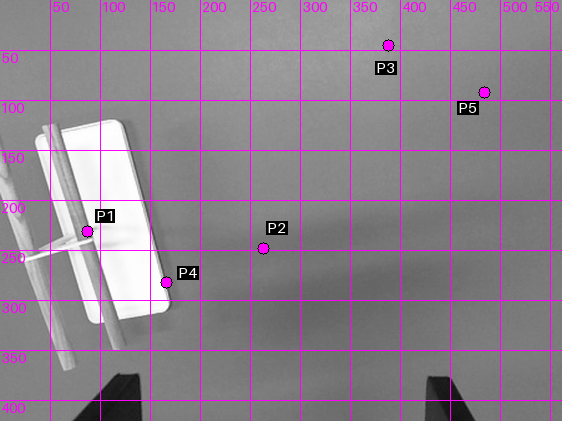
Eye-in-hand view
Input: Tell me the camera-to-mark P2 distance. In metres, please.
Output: It's about 0.593 meters away.
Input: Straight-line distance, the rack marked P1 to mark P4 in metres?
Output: approx 0.143 meters
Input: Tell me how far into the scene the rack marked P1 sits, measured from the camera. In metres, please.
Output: Roughly 0.501 meters from the viewpoint.
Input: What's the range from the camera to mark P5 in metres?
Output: 0.527 meters, roughly.
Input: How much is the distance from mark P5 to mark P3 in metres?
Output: Estimated: 0.121 meters.
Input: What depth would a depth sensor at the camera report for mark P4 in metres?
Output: Approximately 0.616 meters.
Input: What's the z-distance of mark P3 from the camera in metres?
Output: It's 0.528 meters away.
